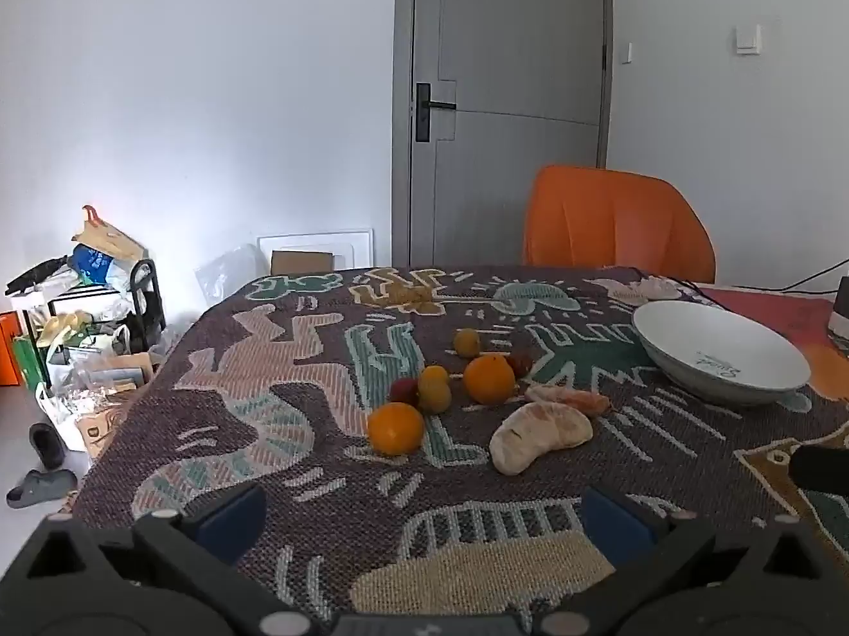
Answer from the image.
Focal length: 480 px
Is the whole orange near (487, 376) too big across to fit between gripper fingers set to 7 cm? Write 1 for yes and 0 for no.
0
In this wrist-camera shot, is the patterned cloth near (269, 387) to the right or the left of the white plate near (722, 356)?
Left.
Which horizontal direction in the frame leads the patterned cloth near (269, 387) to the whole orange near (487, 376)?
Right.
